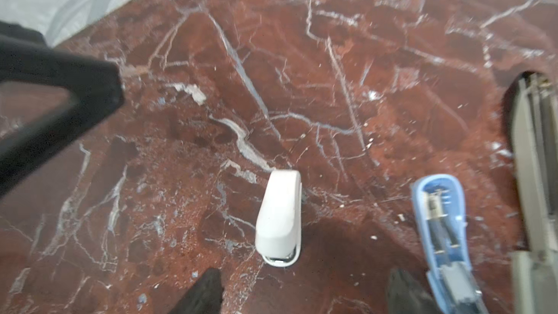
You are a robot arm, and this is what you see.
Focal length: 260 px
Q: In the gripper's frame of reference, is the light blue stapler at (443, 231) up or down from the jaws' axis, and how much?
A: Down 3.9 cm.
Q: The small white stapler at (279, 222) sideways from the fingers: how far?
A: Left 1.2 cm.
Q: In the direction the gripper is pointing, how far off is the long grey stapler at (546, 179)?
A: Roughly 7.8 cm.
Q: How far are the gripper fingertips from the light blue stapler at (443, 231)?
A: Roughly 11.6 cm.
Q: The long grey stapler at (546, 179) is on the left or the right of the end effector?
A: Right.
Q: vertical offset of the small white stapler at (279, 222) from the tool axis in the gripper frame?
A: Down 3.3 cm.
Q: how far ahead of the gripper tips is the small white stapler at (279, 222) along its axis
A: Roughly 5.9 cm.
